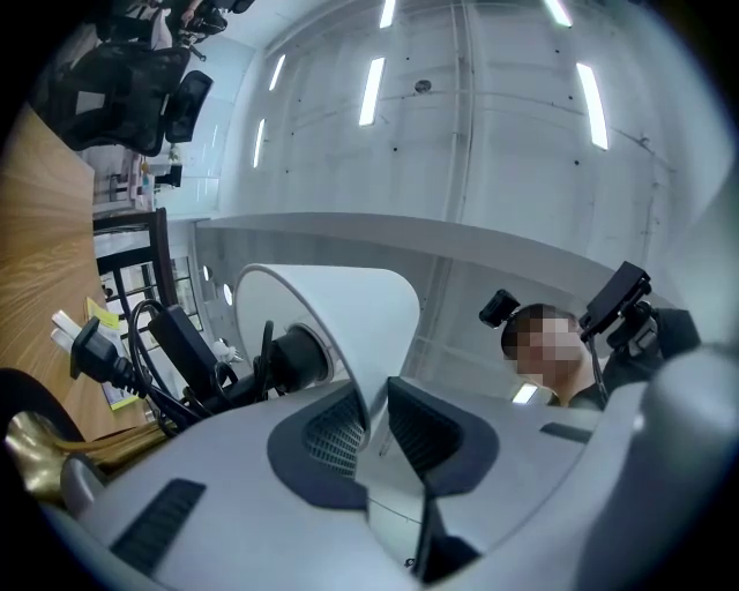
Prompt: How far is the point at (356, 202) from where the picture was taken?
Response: 2.9 m.

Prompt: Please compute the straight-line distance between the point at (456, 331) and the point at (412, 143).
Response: 2.9 m.

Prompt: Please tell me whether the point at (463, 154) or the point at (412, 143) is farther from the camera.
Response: The point at (412, 143).

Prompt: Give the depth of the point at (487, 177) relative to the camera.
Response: 1.7 m.

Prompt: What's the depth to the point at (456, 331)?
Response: 2.3 m.

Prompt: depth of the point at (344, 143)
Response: 2.6 m.

